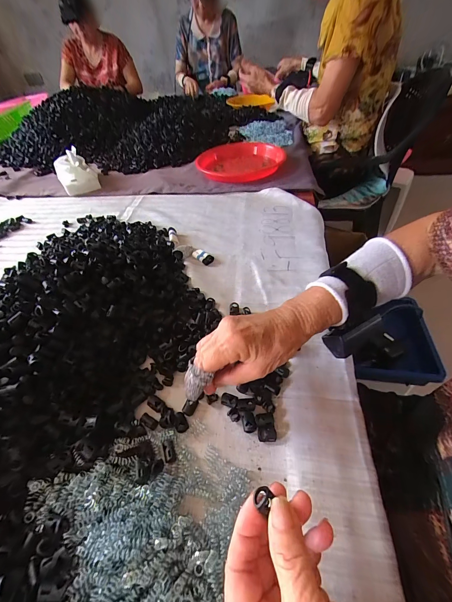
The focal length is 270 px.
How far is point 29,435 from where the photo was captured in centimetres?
25.9

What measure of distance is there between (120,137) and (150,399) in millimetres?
952

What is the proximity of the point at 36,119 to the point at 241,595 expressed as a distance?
131.8cm

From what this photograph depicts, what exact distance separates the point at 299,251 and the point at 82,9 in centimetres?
167.8

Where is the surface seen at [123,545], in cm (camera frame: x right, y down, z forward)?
(-7.8, 18.7, 20.6)

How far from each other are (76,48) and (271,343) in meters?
1.849

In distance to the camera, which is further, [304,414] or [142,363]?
[142,363]

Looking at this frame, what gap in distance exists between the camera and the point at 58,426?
272mm

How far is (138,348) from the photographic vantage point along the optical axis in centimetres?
36.0

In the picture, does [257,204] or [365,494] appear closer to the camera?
[365,494]

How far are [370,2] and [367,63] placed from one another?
106mm

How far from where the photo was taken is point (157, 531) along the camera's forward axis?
0.723 ft

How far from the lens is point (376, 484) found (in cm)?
25.1

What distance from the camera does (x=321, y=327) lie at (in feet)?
0.894

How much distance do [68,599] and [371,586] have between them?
0.221 metres

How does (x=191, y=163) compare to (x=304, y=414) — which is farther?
(x=191, y=163)

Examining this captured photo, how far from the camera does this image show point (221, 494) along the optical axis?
0.251 metres

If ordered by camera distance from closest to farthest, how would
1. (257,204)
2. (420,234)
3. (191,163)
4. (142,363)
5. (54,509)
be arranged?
1. (54,509)
2. (420,234)
3. (142,363)
4. (257,204)
5. (191,163)

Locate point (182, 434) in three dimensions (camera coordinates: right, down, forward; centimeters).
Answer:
(-4.7, 14.5, 29.3)

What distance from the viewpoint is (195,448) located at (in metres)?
0.284

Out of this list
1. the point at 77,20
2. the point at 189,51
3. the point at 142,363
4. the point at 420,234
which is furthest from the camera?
the point at 77,20

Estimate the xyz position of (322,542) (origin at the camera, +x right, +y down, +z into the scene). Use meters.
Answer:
(0.064, 0.158, 0.177)

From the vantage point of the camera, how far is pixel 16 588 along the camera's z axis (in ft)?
0.611
